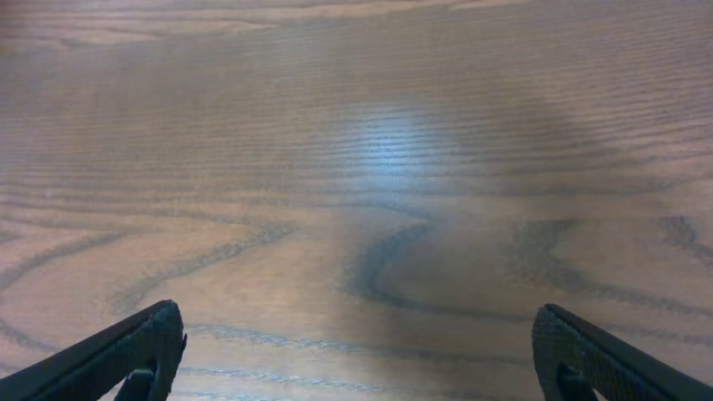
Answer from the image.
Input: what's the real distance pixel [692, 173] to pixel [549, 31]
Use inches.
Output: 5.1
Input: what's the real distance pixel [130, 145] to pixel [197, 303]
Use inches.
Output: 5.3
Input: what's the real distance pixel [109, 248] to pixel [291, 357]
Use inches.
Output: 5.4
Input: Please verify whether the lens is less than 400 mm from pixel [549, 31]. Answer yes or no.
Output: Yes.
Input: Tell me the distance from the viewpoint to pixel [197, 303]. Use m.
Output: 0.205
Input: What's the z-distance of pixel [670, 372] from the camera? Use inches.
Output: 2.4
